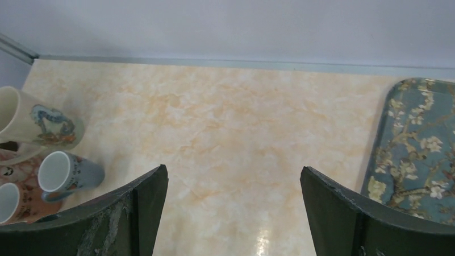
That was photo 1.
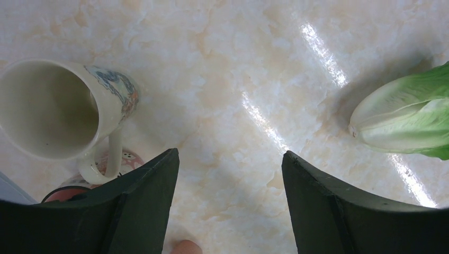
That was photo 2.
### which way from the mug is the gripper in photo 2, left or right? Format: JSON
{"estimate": "right"}

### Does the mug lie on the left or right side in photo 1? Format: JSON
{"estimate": "left"}

